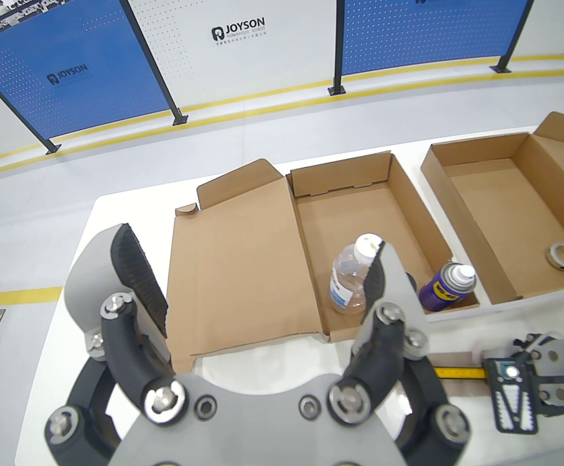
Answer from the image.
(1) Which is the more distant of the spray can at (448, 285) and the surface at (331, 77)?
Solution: the surface at (331, 77)
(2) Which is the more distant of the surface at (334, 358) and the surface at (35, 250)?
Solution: the surface at (35, 250)
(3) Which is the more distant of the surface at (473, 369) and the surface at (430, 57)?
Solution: the surface at (430, 57)
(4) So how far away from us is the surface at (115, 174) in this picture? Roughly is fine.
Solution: 6ft
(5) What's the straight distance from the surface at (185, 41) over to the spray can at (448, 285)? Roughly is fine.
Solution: 8ft
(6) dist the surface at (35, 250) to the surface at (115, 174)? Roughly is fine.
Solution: 3ft
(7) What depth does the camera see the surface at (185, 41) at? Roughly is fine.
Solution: 6ft
